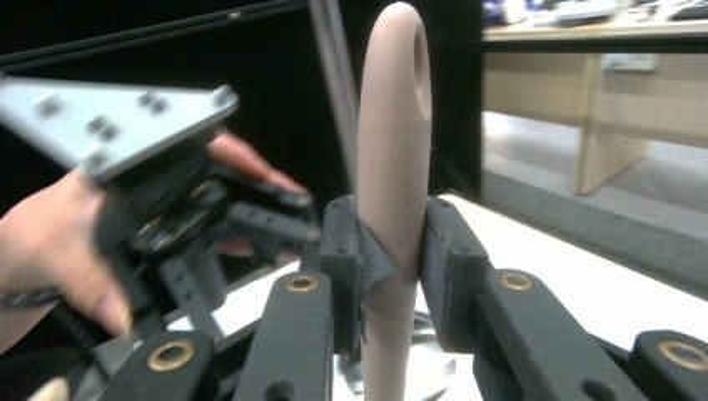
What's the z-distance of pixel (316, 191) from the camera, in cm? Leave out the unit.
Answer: 112.1
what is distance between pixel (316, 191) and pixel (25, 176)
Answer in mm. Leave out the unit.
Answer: 733
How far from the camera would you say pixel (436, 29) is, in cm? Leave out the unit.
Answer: 124.6
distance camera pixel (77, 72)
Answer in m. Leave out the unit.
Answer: 0.854
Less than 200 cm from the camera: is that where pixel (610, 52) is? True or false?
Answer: True.
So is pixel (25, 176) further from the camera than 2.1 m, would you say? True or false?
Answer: False.
